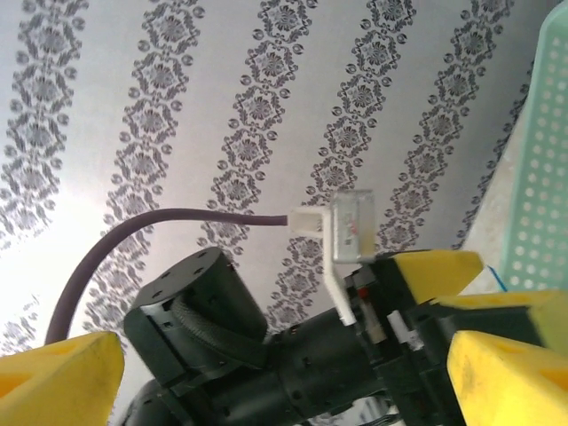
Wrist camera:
<question>Which direction, right or left, gets the teal basket located at (535,256) over to the grey floral wallpaper located at (249,106)?</question>
<answer>left</answer>
<question>In the image, to move the teal basket located at (535,256) to the grey floral wallpaper located at (249,106), is the direction down or up?</question>
<answer>up</answer>
